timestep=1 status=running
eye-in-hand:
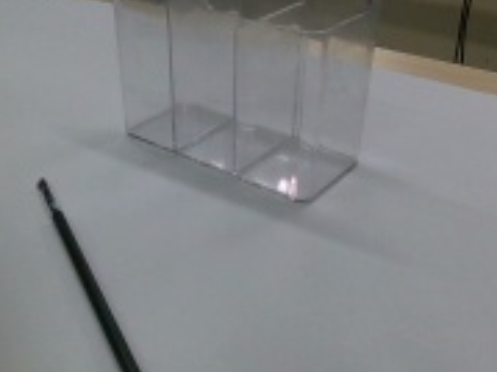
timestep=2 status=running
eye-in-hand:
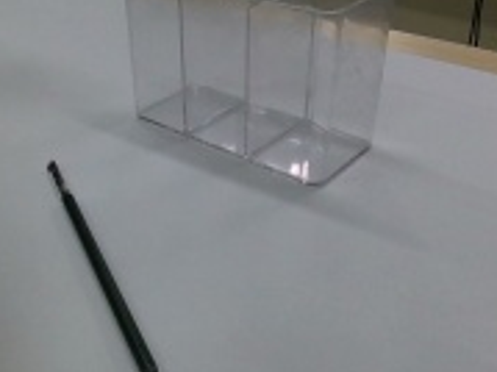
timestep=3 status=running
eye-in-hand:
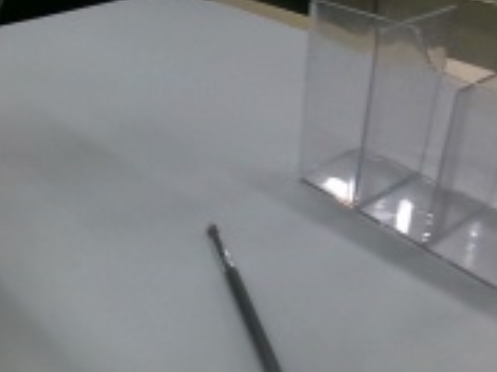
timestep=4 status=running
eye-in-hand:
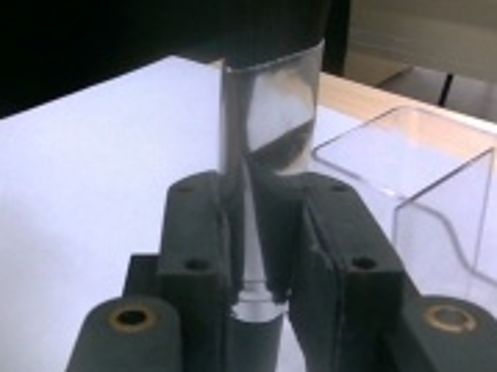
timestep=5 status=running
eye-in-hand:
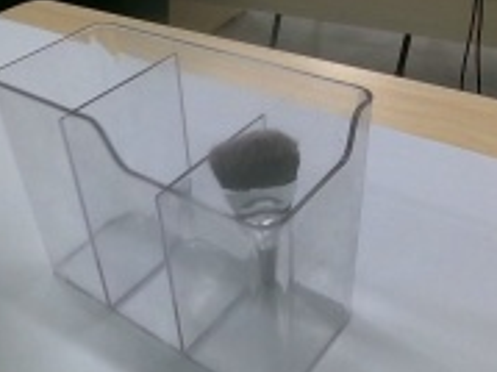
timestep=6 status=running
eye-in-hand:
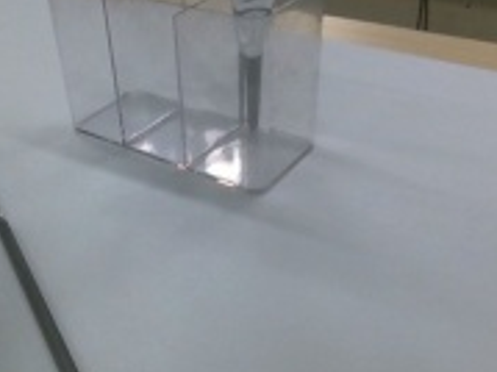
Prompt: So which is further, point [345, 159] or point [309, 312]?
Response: point [345, 159]

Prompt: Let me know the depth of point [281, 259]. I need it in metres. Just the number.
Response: 0.25

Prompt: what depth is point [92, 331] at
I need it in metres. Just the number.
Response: 0.22

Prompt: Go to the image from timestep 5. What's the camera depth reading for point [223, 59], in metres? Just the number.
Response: 0.22

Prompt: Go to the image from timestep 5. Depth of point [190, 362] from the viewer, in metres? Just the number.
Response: 0.23

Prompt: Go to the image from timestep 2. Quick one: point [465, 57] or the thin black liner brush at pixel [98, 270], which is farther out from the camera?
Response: point [465, 57]

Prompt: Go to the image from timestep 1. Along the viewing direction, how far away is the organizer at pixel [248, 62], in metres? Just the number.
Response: 0.27

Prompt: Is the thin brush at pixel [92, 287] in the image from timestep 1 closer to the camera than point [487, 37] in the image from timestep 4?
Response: Yes.

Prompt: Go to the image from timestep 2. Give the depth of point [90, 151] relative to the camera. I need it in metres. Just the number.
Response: 0.32

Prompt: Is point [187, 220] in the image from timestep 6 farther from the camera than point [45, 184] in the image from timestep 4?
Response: No.

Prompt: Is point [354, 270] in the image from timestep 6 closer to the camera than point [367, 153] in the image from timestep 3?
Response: Yes.

